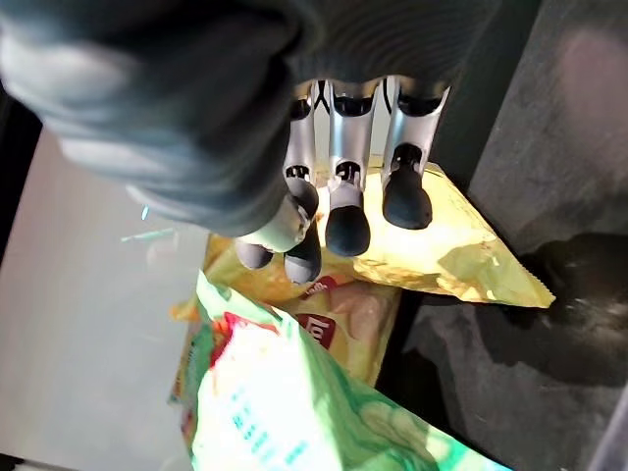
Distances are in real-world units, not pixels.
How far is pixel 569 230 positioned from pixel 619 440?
0.104 metres

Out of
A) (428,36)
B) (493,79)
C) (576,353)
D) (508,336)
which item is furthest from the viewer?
(493,79)

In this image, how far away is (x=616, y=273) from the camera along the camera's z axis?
144mm

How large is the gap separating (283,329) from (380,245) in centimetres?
8.1

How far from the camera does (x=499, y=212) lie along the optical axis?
0.228 meters

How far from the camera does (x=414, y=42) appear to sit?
66 mm

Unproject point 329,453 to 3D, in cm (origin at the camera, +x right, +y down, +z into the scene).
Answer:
(1.4, 9.6, 14.7)

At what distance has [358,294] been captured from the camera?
0.315 meters

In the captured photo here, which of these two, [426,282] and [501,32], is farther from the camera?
[501,32]

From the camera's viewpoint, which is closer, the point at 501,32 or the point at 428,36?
the point at 428,36

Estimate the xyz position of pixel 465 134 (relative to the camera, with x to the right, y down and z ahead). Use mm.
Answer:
(160, -111, 299)

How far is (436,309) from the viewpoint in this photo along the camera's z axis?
0.266 metres

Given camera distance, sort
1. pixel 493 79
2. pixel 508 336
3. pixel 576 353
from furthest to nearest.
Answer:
pixel 493 79, pixel 508 336, pixel 576 353

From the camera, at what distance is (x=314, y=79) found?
72mm

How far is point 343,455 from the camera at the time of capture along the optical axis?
148mm

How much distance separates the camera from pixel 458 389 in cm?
21.8

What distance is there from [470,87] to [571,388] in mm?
288

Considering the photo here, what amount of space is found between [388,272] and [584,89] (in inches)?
6.44

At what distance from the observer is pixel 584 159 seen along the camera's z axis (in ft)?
0.578

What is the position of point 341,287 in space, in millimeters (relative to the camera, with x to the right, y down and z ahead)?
(43, 38, 310)

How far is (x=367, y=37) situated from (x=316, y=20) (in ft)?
0.044

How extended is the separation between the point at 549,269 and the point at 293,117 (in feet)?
0.556

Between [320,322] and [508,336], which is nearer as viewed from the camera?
[508,336]
